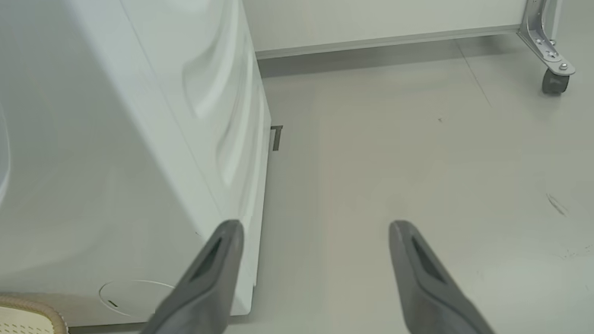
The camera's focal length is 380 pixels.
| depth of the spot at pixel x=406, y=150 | 73.4cm. |
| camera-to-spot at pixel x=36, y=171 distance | 29.6cm. |
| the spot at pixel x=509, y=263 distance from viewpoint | 51.9cm. |
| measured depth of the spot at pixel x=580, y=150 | 66.8cm. |
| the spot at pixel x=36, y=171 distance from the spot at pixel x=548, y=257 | 62.7cm. |
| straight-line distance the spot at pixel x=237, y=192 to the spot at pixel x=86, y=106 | 25.6cm. |
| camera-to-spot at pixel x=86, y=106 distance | 26.0cm. |
